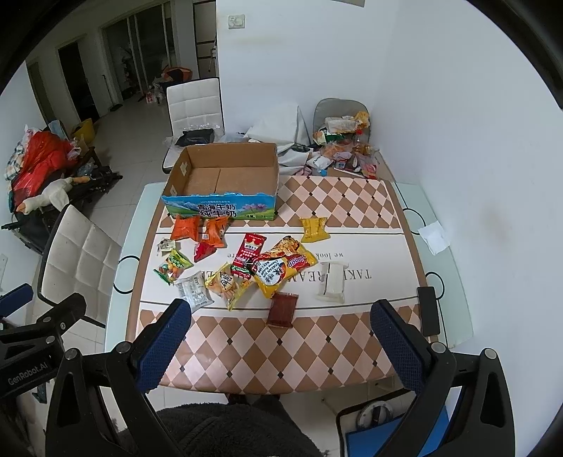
Where along the depth axis is the surface at (232, 95), counting from the camera? Around 1103 millimeters.
Where along the depth axis is the surface at (413, 300), counting from the camera? Around 546 millimeters.
Where along the depth axis is the surface at (205, 126), counting from the camera? Around 1381 millimeters.
Where along the depth axis is the surface at (135, 167), counting from the camera? Around 1816 millimeters.
Where along the depth axis is the surface at (358, 307), counting from the camera? Around 533 millimeters.
Where along the depth axis is the surface at (125, 217), counting from the camera? Around 1486 millimeters.
So how far away from us is the surface at (323, 334) in this picture? Around 494 millimeters.
Find the real distance, not the image one, between the surface at (135, 167) and the surface at (413, 300). Around 2473 millimeters.
